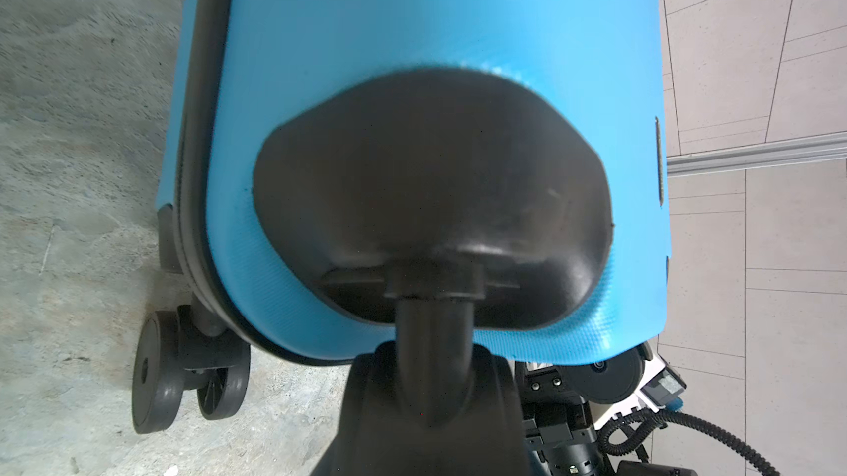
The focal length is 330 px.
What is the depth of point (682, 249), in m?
0.73
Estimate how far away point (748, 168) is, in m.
0.69
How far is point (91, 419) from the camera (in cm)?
17.6
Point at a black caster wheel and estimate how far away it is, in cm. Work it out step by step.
Position in the image: (157, 371)
Opposite edges: (158, 311), (158, 430)
Span in pixels = 430 - 311 = 119 px
Physical span ≈ 5.6 cm
Distance from the camera = focal length × physical span / span in pixels = 330 × 5.6 / 119 = 15.5 cm
